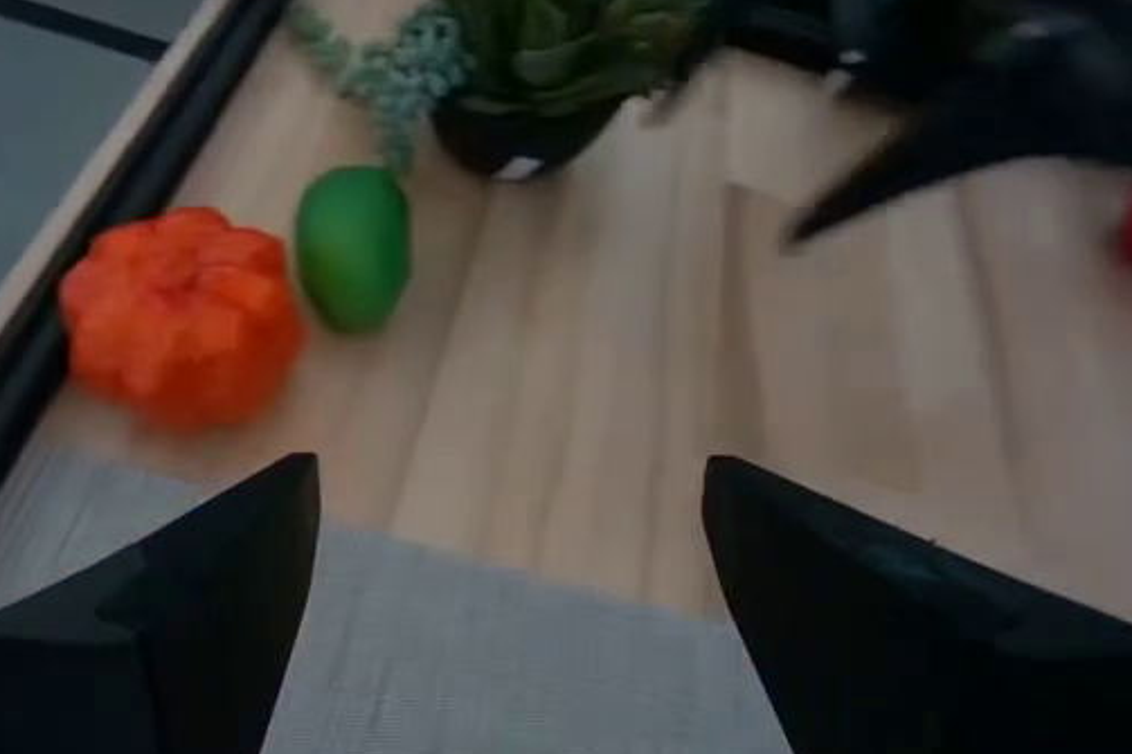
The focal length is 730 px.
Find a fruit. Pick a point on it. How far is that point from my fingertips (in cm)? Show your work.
Where the fingertips would meet: pixel (527, 494), depth: about 11.0 cm
Fruit: pixel (352, 223), depth: about 26.8 cm
Forward = object depth - fingertip depth = 26.8 - 11.0 = 15.8 cm
Right of the fingertips: about -5.0 cm
Down from the fingertips: about -7.2 cm
Straight-line distance = sqrt(forward^2 + right^2 + down^2) = sqrt(15.8^2 + (-5.0)^2 + (-7.2)^2) = 18.1 cm
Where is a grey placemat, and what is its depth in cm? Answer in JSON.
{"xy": [471, 665], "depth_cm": 24.0}
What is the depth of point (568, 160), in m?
0.34
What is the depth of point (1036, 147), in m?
0.18
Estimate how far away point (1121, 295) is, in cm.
38.1
